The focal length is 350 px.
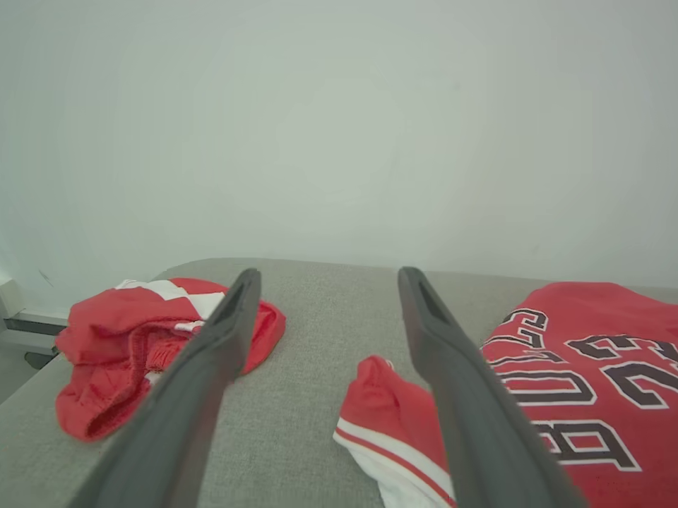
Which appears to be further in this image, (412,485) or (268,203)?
(268,203)

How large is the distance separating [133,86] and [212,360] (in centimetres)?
69.3

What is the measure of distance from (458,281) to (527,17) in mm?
401

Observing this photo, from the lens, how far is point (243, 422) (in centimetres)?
24.1

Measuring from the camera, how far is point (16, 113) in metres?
0.63

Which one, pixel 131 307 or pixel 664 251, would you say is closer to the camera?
pixel 131 307

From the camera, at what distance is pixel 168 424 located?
0.06 metres

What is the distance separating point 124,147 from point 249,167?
24.8cm

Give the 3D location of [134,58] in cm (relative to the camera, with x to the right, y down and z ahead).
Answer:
(-35.1, -33.7, 57.4)

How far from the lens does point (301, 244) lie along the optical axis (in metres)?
0.66

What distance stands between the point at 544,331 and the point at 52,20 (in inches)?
34.15

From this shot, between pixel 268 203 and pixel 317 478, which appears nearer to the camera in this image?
pixel 317 478

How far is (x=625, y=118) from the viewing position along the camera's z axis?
533 millimetres

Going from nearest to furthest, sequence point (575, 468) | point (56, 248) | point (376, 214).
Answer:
point (575, 468) → point (376, 214) → point (56, 248)

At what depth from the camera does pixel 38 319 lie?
77.7 centimetres

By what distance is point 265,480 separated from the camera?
20.5 cm

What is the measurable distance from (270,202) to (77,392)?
1.463 feet

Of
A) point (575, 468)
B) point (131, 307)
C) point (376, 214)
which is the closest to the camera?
point (575, 468)

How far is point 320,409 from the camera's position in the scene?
251mm

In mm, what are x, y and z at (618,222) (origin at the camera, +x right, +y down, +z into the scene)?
(478, -54, 588)

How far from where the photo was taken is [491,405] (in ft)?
0.21

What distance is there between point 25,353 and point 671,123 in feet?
4.32

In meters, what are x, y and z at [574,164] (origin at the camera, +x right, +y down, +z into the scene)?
(0.382, -0.146, 0.564)
